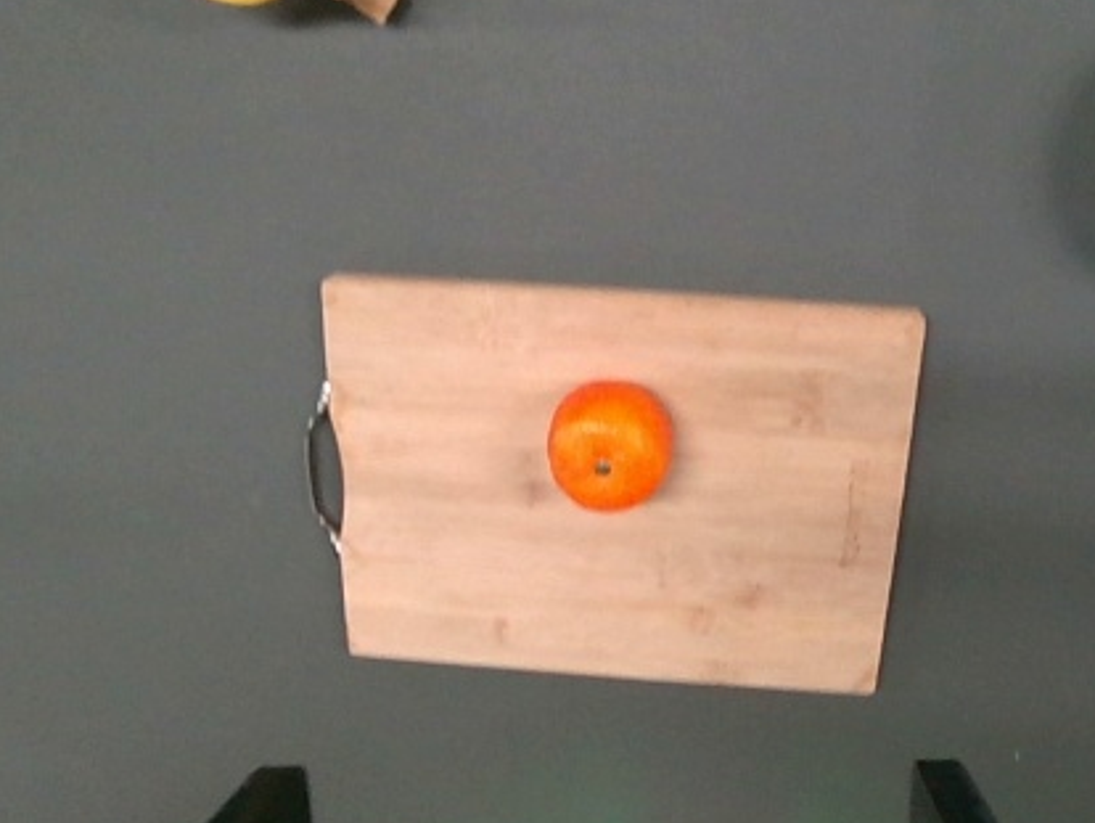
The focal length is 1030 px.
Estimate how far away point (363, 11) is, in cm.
52.6
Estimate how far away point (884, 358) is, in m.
0.558
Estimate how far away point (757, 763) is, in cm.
66.5
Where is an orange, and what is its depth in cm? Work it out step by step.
Location: (609, 430)
Edges: (610, 379), (610, 509)
Size in pixels = 509 - 379 = 130 px
Actual size ≈ 6.9 cm
Depth = focal length * actual size / size in pixels = 1030 * 6.9 / 130 = 54.7 cm
